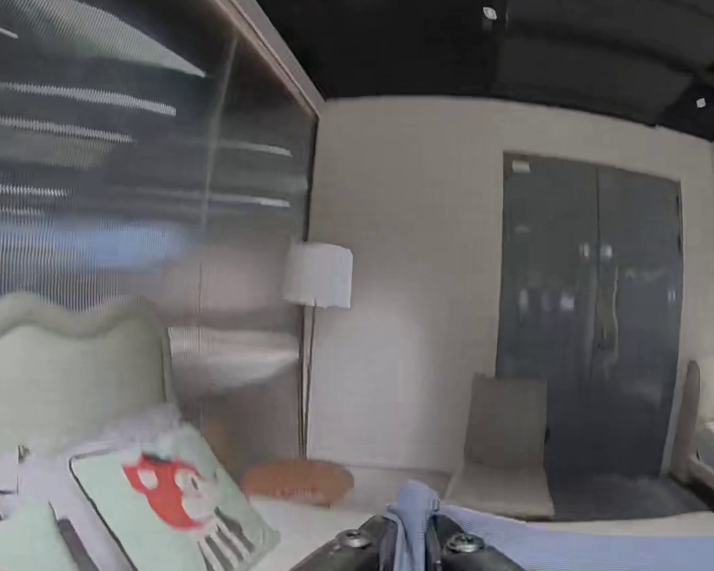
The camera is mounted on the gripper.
[INFO] less depth (the spot at <257, 393> vs the spot at <393, 67>): spot at <257, 393>
[INFO] camera-nearest of the spot at <148, 307> and the spot at <363, 47>: spot at <148, 307>
[INFO] the spot at <280, 444> z-depth (meters): 2.28
[INFO] camera distance the spot at <362, 102> minus the spot at <145, 274> (meters): 1.55
